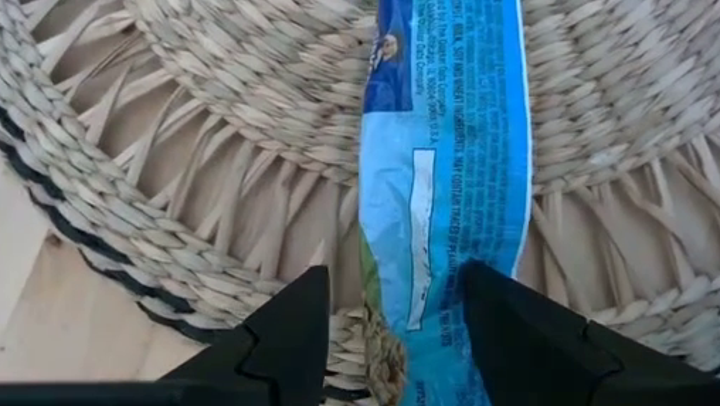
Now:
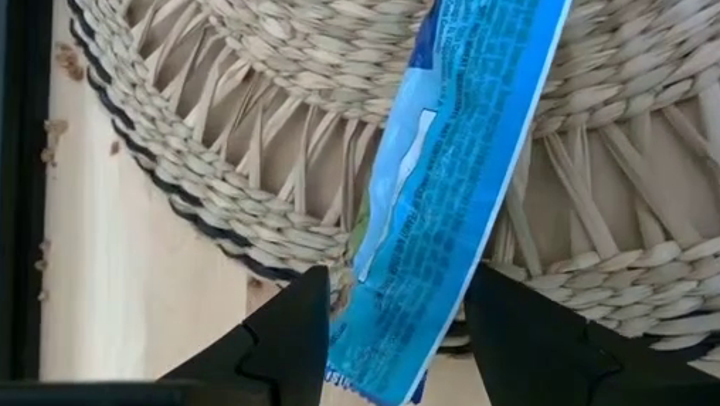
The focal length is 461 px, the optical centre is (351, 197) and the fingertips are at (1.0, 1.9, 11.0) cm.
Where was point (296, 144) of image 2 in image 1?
[152, 116]
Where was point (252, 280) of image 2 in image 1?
[52, 236]
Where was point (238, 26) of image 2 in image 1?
out of view
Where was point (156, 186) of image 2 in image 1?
out of view
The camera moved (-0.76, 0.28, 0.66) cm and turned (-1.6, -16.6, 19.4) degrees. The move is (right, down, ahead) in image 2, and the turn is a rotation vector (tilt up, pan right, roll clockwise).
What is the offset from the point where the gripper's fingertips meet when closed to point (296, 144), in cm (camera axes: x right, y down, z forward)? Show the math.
Match in image 1: (152, 116)
Lens distortion: small, but the parallax is too slight for a reliable depth
Depth by eye ≈ 14.8 cm
Right of the camera = (x - centre x) × depth / focal length = (296 - 351) × 14.8 / 461 = -1.8 cm
Down from the camera = (y - centre y) × depth / focal length = (144 - 197) × 14.8 / 461 = -1.7 cm
Offset = (right, down, depth) - fingertips = (-1.8, -1.7, 14.8) - (1.0, 1.9, 11.0) = (-2.8, -3.6, 3.8) cm
Is that point where the fingertips would close? no
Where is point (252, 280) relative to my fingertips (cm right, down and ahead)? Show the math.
Match in image 1: (52, 236)
Lens distortion: small, but the parallax is too slight for a reliable depth
Depth by eye ≈ 16.2 cm
Right of the camera = (x - centre x) × depth / focal length = (252 - 351) × 16.2 / 461 = -3.5 cm
Down from the camera = (y - centre y) × depth / focal length = (280 - 197) × 16.2 / 461 = 2.9 cm
Offset = (right, down, depth) - fingertips = (-3.5, 2.9, 16.2) - (1.0, 1.9, 11.0) = (-4.5, 1.0, 5.2) cm
Is that point where the fingertips would close? no
